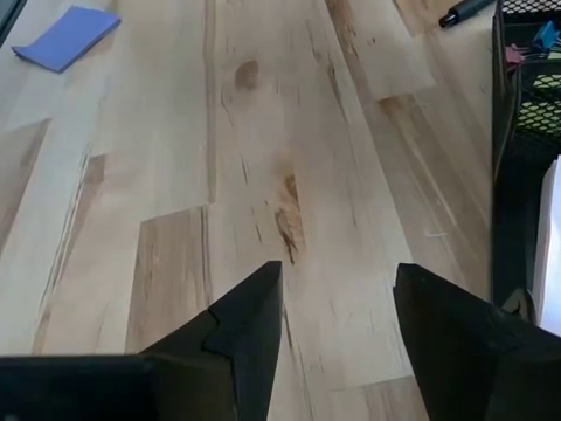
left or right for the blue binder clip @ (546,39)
The answer is right.

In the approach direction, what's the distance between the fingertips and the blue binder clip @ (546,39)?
That'd be 5.0 inches.

